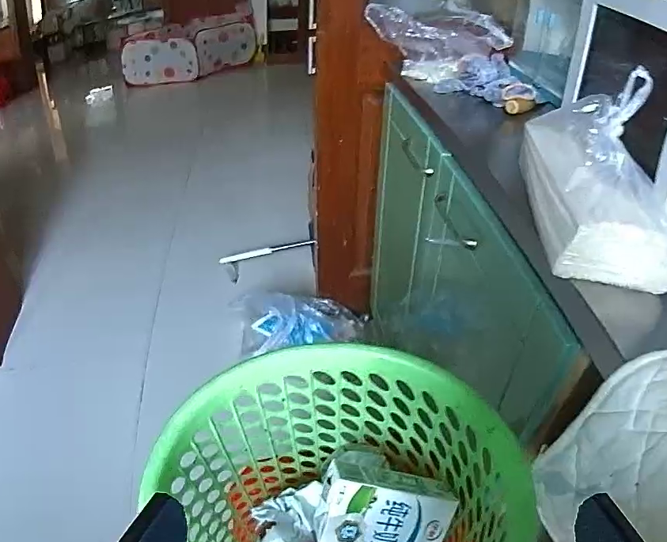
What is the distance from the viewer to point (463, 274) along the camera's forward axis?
0.631 m

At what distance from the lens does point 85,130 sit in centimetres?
287.9

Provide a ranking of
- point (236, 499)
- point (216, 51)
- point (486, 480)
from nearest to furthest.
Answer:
point (486, 480) → point (236, 499) → point (216, 51)

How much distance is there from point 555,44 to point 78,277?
1627 millimetres

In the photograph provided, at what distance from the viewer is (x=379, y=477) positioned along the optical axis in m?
0.370

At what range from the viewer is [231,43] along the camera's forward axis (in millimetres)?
3698

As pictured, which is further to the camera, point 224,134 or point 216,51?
point 216,51

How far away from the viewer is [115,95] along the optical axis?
3.474 m

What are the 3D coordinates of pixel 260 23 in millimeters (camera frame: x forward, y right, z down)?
(3906, -675, -2214)

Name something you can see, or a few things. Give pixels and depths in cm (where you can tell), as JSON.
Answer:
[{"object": "green mesh basket", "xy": [235, 426]}, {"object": "crumpled plastic bag", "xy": [297, 317], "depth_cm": 122.1}]

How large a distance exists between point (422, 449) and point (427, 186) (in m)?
0.465

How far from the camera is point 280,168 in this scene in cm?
221.2

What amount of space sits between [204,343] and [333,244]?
462 millimetres

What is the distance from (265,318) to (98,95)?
331.1 centimetres

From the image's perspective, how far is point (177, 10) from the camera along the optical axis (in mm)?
4085

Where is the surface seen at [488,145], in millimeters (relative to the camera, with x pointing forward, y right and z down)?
(597, 195, -168)

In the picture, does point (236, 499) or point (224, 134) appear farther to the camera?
point (224, 134)

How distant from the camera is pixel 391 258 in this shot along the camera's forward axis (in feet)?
3.484
